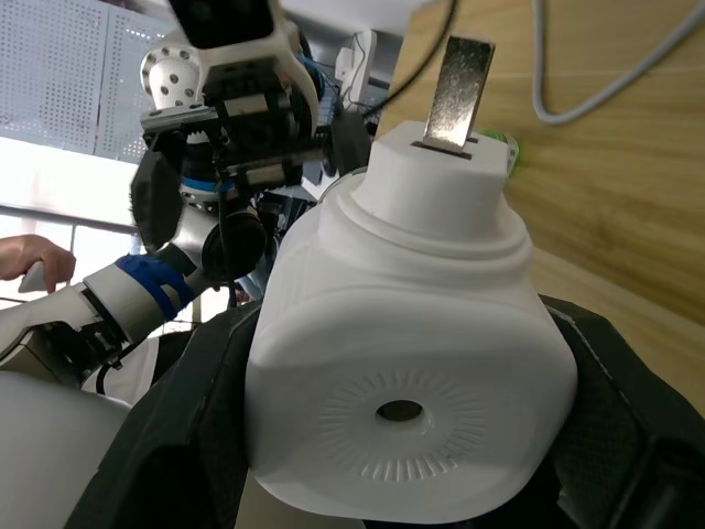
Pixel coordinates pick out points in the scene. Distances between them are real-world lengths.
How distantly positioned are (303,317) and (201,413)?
2.0 cm

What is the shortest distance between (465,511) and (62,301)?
33.2 centimetres

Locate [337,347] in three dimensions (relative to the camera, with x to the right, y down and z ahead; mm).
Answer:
(-2, 13, 66)

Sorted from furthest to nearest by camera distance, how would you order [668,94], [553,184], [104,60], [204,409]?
[104,60] > [553,184] > [668,94] > [204,409]

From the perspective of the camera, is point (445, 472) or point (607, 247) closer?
point (445, 472)

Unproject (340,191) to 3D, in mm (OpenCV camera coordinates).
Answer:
(-2, -13, 77)

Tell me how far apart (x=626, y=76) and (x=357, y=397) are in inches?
13.25

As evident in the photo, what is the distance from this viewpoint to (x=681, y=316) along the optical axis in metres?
0.249

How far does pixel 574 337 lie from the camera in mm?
76

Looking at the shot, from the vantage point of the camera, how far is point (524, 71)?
1.331 ft

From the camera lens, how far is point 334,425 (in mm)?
76

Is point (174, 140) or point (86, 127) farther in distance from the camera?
point (86, 127)

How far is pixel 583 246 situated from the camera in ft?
1.045

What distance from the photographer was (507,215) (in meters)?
0.073

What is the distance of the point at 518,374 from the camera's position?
6.9 cm

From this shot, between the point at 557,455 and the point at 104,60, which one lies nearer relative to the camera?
the point at 557,455

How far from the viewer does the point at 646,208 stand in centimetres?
27.7

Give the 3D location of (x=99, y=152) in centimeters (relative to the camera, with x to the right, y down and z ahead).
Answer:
(-76.7, -34.1, 127.5)

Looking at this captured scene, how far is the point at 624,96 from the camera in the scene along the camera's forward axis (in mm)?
303

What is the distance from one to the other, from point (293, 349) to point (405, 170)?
0.105 feet

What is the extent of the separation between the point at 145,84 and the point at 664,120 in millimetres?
345

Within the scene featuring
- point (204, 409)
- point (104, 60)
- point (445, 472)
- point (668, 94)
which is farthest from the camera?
point (104, 60)

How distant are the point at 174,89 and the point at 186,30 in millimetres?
112
